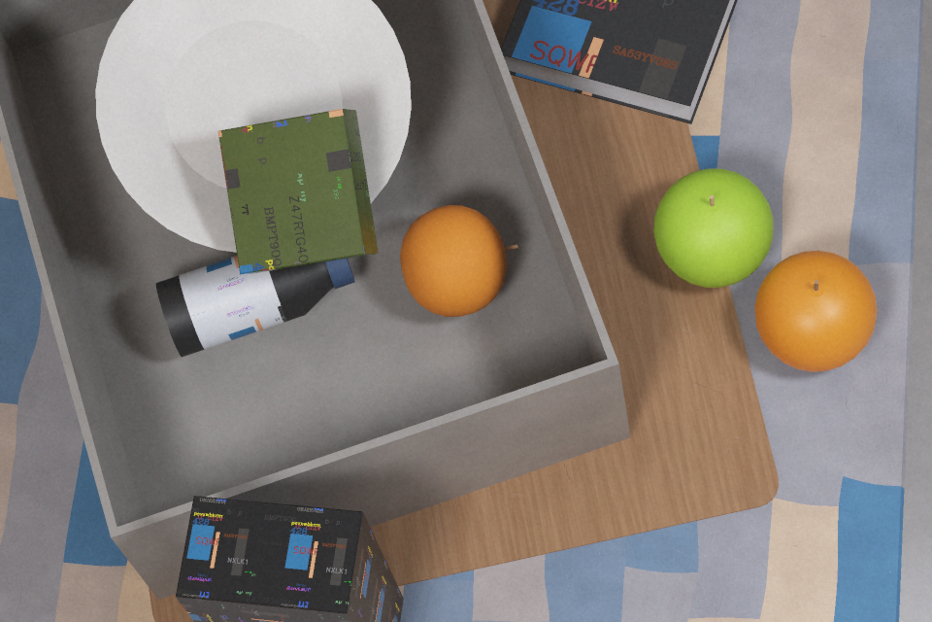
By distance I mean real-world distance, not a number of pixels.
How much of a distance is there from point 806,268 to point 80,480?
46.1 centimetres

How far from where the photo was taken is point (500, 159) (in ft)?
5.376

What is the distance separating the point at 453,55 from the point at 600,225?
0.155 m

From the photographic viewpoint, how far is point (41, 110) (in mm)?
1691

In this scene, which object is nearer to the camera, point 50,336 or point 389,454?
point 389,454

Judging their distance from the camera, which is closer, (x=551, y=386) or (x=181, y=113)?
(x=551, y=386)

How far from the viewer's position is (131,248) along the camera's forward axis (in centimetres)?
164.4

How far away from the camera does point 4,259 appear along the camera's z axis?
65.19 inches

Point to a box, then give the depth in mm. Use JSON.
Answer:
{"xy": [298, 191], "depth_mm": 1502}

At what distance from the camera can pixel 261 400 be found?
1593 mm

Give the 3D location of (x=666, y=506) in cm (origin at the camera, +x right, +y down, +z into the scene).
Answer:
(11.9, 11.6, 153.9)

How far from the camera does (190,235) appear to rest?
5.038ft

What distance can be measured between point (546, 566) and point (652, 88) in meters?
0.311

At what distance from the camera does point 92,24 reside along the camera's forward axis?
1710 mm

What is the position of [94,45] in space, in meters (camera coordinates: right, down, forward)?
(-0.245, -0.175, 1.705)

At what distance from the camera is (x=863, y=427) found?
1.546m

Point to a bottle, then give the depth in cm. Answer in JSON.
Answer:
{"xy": [242, 299], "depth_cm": 157.1}

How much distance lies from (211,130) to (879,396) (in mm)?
433
